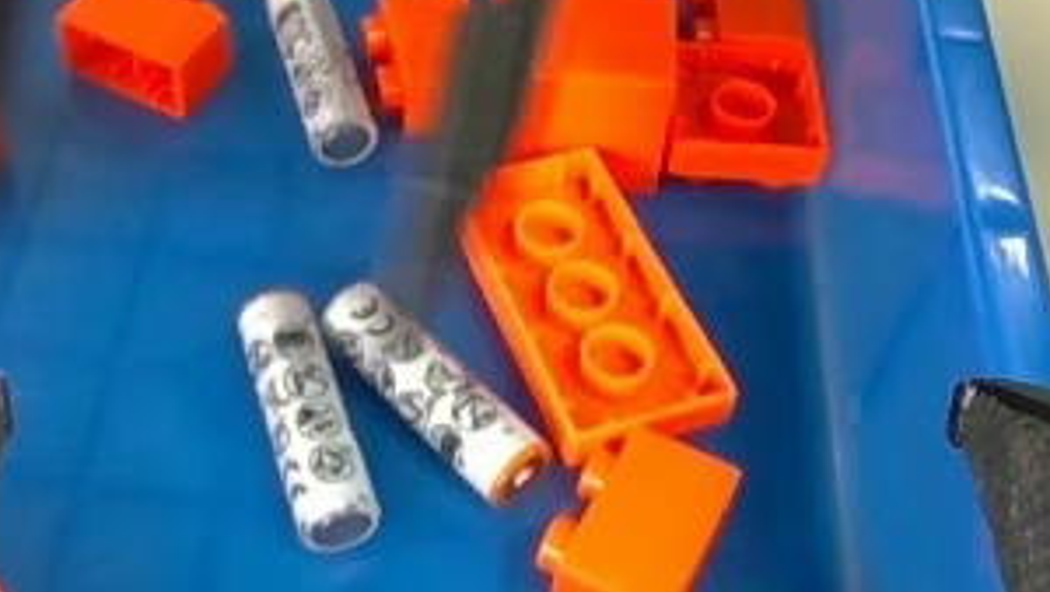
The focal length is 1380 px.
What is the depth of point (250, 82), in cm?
27.7
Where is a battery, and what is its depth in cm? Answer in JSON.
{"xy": [439, 397], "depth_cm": 21.9}
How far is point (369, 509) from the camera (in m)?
0.21
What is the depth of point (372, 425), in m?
0.23
